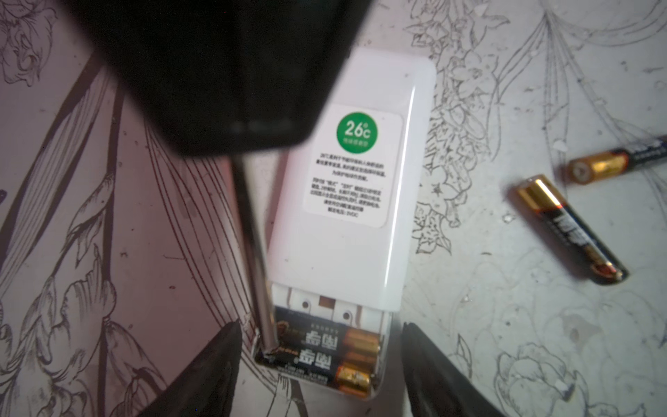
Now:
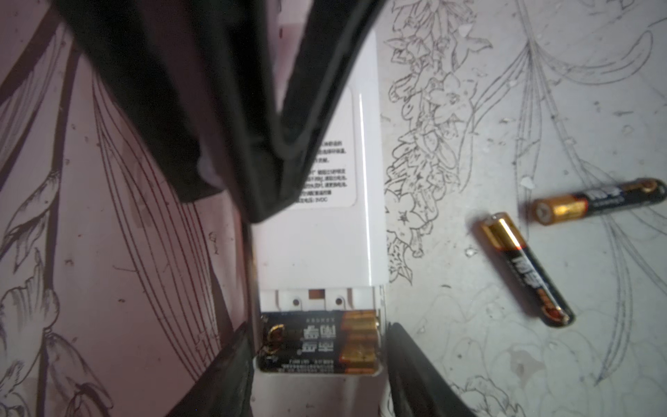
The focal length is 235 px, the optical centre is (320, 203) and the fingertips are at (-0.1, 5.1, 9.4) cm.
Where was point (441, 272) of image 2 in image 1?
[479, 240]
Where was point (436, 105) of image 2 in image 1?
[459, 81]
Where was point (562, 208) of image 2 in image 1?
[601, 164]
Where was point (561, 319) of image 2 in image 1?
[614, 275]
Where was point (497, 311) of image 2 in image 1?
[542, 275]
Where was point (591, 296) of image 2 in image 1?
[642, 254]
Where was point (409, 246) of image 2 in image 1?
[445, 217]
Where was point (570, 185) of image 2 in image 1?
[605, 144]
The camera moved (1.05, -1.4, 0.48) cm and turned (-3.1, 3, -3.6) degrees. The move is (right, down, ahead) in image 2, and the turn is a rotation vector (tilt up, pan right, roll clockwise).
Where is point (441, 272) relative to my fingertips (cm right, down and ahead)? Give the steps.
Same point in image 1: (479, 240)
Lens distortion: small
Corrected for the turn = (479, 240) rotated by (3.1, -3, 3.6) degrees = (458, 235)
Shift in y = 235 - 272 = -37 px
Pixels from centre = 235 - 203 = 32 px
Depth = (focal length · move down - pixels from centre · move ahead) / shift = (235 · (-1.4) - 32 · 0.48) / (-37) = (-329 - 15.36) / (-37) = -344.36 / (-37) = 9.3 cm
Right of the camera ≈ 4.8 cm
Down from the camera ≈ 2.5 cm
Offset = (right, down, depth) - fingertips = (4.8, 2.5, 9.3) - (-0.1, 5.1, 9.4) = (4.9, -2.6, -0.1) cm
Is that point where the fingertips would close? no
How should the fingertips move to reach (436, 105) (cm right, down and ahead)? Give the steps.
Same point in image 1: (459, 81)
Lens distortion: small, but non-square pixels can throw off triangulation
Estimated depth ≈ 10.4 cm
Right of the camera ≈ 5.2 cm
Down from the camera ≈ -4.1 cm
Offset = (right, down, depth) - fingertips = (5.2, -4.1, 10.4) - (-0.1, 5.1, 9.4) = (5.3, -9.2, 1.0) cm
Is that point where the fingertips would close? no
